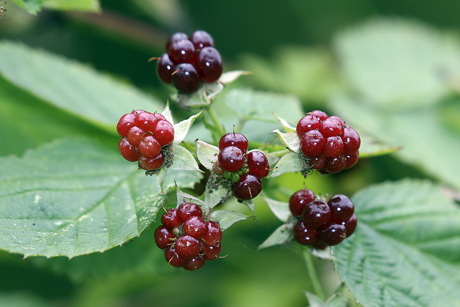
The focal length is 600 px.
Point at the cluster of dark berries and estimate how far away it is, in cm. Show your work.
Position in the image: (189, 61)
Edge pixels: (158, 75), (216, 49)
Size in pixels = sqrt((216 - 158)^2 + (75 - 49)^2) = 64 px
Physical size ≈ 1.3 cm
Distance from the camera = focal length * physical size / size in pixels = 600 * 1.3 / 64 = 12.2 cm
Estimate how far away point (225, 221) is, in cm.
10.9
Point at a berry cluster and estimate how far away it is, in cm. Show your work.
Position in the image: (188, 237)
Edge pixels: (163, 213), (212, 260)
Size in pixels = sqrt((212 - 163)^2 + (260 - 213)^2) = 68 px
Physical size ≈ 1.2 cm
Distance from the camera = focal length * physical size / size in pixels = 600 * 1.2 / 68 = 10.6 cm
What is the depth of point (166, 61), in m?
0.125
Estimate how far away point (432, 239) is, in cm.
13.7
